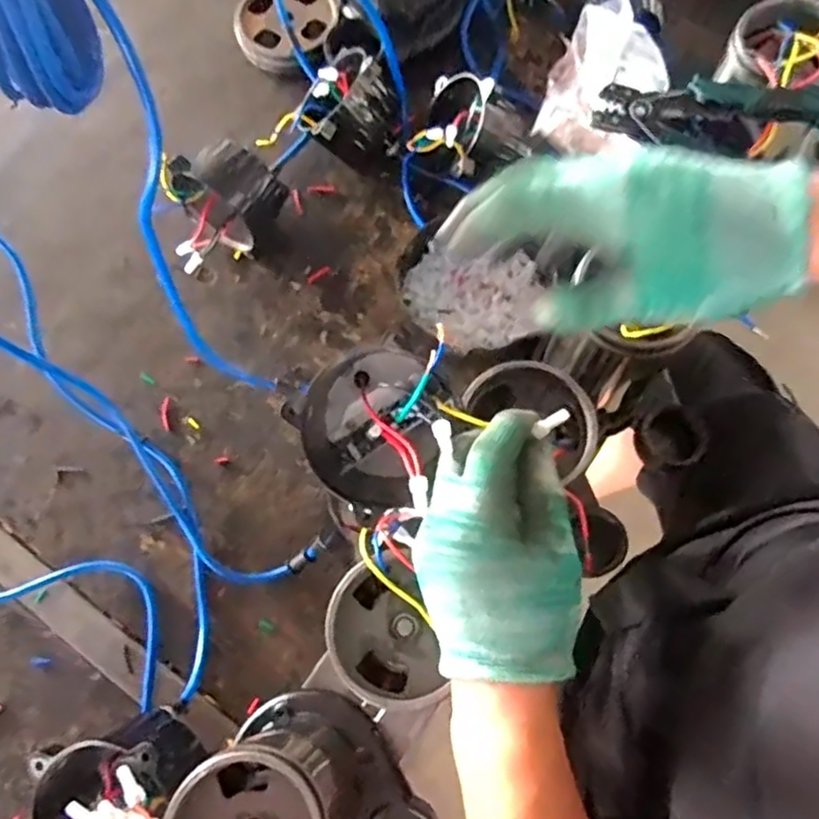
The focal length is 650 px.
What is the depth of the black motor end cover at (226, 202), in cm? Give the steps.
Edge pixels: (167, 192), (289, 192)
True size ≈ 12.0 cm
Size in the image = 289 − 167 = 122 px
Distance = focal length × true size ÷ size in the image = 650 × 12.0 ÷ 122 = 63.9 cm
